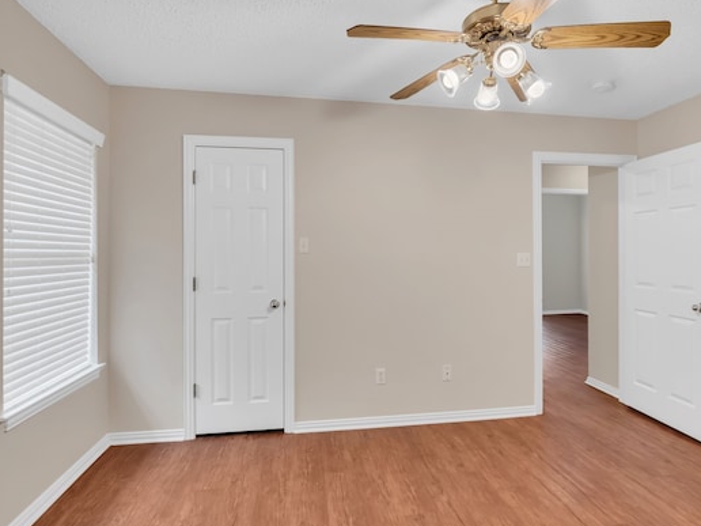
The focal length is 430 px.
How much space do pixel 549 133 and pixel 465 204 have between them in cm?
93

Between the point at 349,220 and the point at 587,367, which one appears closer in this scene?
the point at 349,220

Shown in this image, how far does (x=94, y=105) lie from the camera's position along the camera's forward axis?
273 cm

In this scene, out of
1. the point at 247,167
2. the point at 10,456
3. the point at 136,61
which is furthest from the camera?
the point at 247,167

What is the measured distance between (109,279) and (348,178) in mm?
1749

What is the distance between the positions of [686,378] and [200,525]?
315 centimetres

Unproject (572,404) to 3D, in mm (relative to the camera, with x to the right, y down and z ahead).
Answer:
(1877, 1190, 3479)

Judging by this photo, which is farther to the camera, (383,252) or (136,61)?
(383,252)

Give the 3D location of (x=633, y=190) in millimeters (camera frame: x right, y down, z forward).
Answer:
(2301, -585, 3304)

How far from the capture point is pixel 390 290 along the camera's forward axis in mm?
3174

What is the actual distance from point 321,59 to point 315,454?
7.92 ft

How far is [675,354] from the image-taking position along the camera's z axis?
114 inches

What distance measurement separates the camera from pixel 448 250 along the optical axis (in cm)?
323

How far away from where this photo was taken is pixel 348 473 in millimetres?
2497

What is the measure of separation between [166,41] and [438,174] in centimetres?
194

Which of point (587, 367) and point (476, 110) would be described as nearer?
point (476, 110)

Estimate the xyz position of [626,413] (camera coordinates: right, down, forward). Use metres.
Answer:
(2.20, 1.20, 3.25)

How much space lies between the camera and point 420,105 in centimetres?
319

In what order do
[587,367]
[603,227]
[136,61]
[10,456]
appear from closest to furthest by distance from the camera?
1. [10,456]
2. [136,61]
3. [603,227]
4. [587,367]

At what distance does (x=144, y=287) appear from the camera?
2.97 m

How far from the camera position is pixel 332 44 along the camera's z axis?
228 cm

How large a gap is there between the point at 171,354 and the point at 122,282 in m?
0.58

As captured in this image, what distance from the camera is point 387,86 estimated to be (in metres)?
2.81
